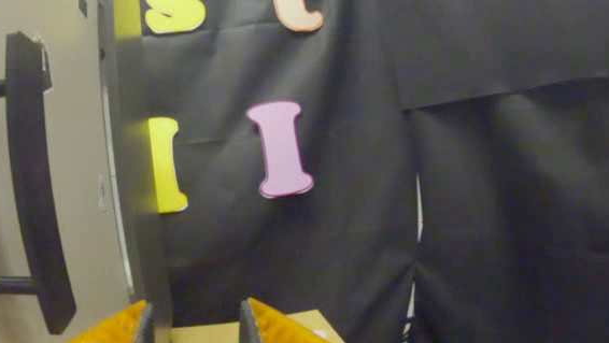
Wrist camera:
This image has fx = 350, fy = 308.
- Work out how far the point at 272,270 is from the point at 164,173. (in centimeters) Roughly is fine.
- They're about 48 centimeters apart.
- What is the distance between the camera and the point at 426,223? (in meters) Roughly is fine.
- Maybe 1.10 meters.
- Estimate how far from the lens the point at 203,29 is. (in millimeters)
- About 979 millimeters.
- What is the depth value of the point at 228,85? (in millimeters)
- Maybe 995 millimeters.
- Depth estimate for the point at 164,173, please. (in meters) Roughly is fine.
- 0.94 meters, roughly.
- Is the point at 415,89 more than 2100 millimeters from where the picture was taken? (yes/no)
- No.
